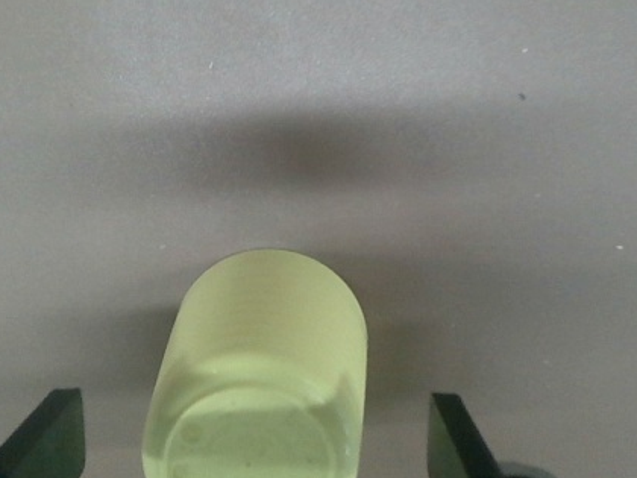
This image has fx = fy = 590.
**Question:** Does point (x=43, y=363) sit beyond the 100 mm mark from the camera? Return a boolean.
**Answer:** true

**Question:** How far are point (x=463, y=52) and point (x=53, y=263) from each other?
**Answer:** 176 mm

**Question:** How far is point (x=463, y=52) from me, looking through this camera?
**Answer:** 213 mm

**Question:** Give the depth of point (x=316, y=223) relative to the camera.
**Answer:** 225 mm

